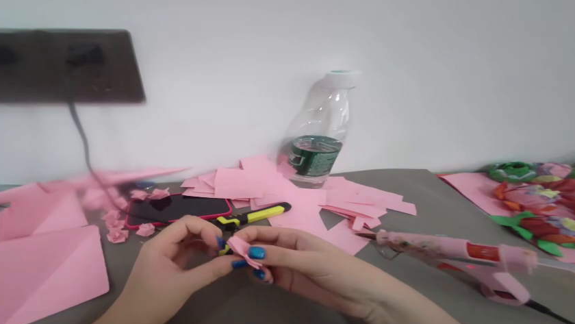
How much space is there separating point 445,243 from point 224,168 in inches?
10.62

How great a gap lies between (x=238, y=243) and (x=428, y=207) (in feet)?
1.133

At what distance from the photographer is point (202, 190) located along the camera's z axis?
31.5 cm

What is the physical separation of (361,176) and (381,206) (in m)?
0.102

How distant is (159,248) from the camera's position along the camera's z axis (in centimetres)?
14.1

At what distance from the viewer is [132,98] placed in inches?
8.44

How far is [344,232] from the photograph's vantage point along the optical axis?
312 mm

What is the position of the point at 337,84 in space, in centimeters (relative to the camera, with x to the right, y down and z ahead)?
(4.6, -10.8, 27.4)

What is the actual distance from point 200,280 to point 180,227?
0.055m

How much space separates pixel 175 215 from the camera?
28.6 cm

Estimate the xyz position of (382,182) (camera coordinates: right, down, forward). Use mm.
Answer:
(151, 49, 441)

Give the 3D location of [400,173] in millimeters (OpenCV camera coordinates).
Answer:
(190, 32, 481)

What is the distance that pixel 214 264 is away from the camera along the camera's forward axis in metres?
0.146

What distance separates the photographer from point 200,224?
0.163 meters

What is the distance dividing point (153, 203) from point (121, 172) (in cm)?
9.0

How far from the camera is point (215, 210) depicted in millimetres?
302

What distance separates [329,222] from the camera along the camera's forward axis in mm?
327
